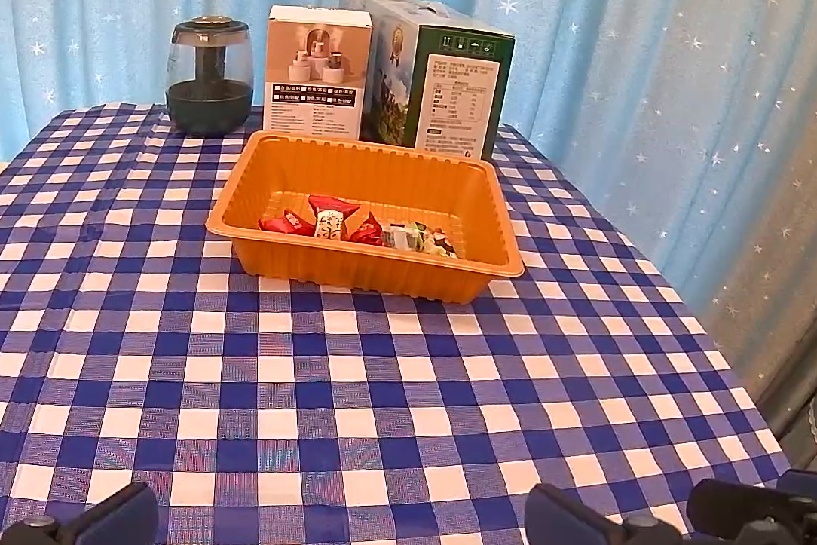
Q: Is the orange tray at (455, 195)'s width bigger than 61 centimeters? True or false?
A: False
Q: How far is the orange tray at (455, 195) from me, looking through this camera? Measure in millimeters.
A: 614 millimeters or so.
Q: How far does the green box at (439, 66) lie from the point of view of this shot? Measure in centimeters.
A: That's 60.1 centimeters.
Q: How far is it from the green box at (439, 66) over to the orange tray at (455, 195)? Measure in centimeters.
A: My estimate is 16.2 centimeters.
